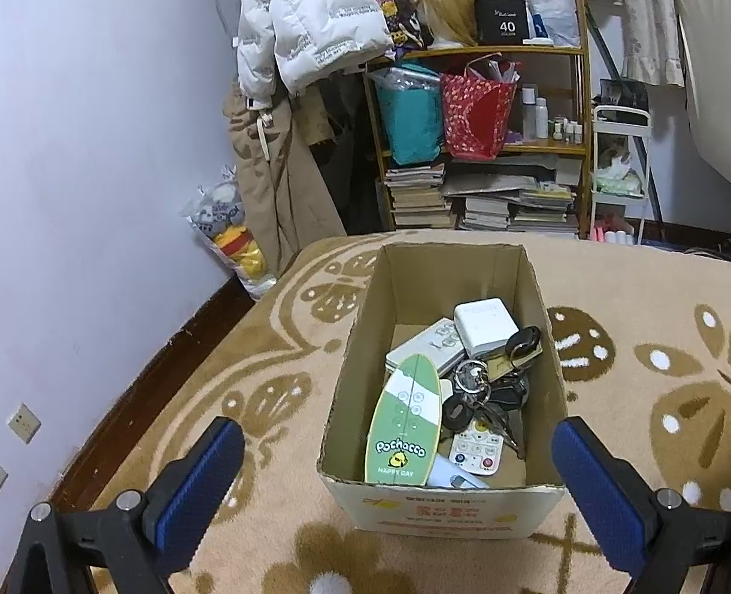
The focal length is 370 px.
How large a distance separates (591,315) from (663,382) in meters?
0.123

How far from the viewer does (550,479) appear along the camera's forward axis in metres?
0.197

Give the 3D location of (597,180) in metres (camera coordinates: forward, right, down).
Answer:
(0.944, 0.708, -0.374)

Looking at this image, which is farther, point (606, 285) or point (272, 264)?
point (272, 264)

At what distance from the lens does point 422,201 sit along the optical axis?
1.194 meters

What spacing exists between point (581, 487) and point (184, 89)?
1425 mm

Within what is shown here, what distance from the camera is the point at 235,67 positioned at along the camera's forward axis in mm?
1195

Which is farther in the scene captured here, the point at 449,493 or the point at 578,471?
the point at 449,493

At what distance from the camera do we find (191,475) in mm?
75

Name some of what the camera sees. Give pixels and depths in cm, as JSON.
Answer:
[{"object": "beige flower-patterned blanket", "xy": [673, 294], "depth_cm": 37.1}, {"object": "green-and-white Pochacco board", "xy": [403, 423], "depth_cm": 27.8}, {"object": "white square charger", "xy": [485, 325], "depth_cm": 33.2}, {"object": "open brown cardboard box", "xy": [439, 506], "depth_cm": 18.3}]

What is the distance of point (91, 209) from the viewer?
0.841 metres

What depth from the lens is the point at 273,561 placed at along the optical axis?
233 millimetres

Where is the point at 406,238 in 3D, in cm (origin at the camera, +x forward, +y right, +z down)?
(63.9, 7.0, -10.3)

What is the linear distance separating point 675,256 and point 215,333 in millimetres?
1386

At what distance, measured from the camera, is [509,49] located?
0.819 metres

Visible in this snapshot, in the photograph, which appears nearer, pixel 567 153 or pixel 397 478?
pixel 397 478

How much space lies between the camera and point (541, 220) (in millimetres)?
1132

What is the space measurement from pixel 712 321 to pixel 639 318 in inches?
4.61
